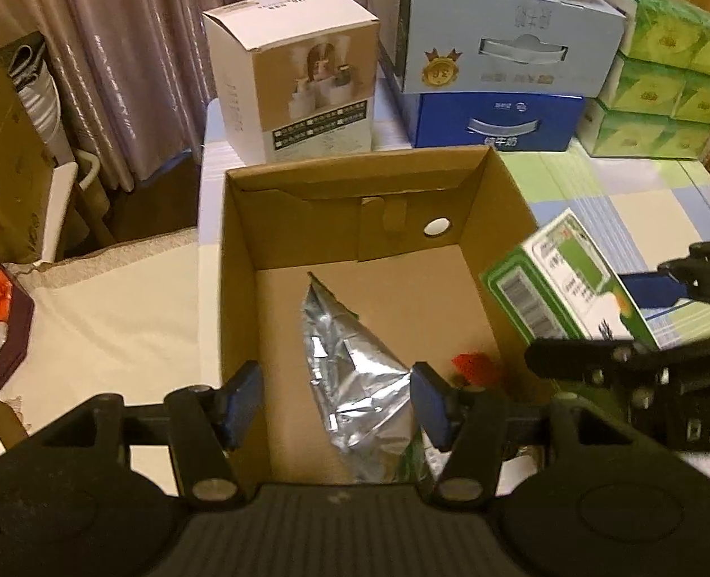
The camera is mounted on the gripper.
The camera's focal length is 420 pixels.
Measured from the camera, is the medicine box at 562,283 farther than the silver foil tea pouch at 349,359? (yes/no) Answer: no
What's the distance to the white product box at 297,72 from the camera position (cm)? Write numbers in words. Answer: thirty-three centimetres
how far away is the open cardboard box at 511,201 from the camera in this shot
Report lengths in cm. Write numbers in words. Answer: twenty-nine centimetres
